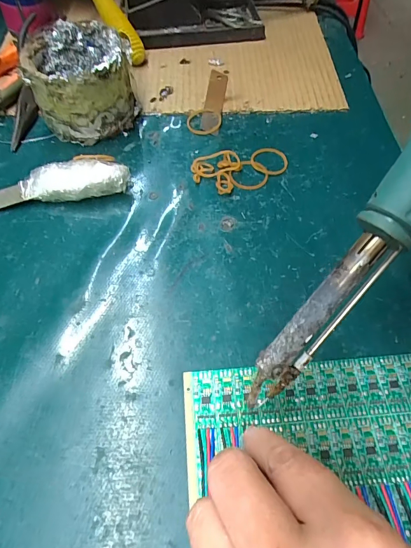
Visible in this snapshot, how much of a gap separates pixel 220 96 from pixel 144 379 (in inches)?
10.80

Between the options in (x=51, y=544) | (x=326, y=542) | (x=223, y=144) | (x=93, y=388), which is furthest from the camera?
(x=223, y=144)

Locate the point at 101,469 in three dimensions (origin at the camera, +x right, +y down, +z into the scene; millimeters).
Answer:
(-54, 102, 189)

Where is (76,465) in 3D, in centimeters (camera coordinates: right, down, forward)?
(-6.7, 10.0, 19.0)

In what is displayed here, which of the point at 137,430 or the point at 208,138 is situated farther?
the point at 208,138

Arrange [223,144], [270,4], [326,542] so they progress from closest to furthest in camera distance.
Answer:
[326,542] < [223,144] < [270,4]

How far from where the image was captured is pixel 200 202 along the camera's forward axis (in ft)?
0.939

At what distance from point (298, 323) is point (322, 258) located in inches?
3.93

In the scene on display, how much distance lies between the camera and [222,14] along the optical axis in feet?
1.350

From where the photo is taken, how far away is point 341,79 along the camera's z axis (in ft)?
1.223

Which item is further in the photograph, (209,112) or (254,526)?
(209,112)

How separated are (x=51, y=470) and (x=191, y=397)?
0.080 m

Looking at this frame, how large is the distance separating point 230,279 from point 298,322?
8.3 centimetres

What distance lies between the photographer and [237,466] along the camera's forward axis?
0.445 ft

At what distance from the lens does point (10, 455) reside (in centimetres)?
19.2

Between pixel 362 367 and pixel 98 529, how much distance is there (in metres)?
0.165

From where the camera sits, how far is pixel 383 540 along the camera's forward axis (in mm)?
106

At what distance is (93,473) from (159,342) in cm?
7.7

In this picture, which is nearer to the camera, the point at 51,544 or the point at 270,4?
the point at 51,544

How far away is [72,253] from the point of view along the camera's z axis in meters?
0.263

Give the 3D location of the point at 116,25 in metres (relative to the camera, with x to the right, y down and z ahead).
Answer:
(-0.089, -0.247, 0.361)

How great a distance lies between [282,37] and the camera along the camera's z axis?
401 mm

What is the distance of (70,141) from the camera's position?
32.4 cm
